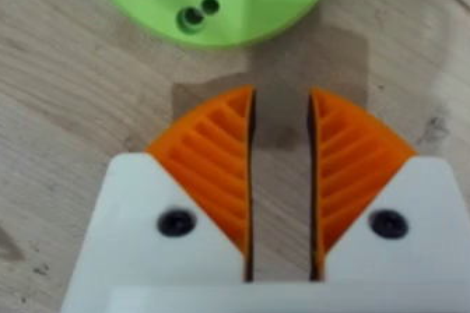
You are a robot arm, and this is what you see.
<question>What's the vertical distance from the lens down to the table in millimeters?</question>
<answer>About 192 mm</answer>
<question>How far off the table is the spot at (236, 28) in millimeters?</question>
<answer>About 19 mm</answer>
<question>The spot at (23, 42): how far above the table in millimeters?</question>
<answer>About 0 mm</answer>
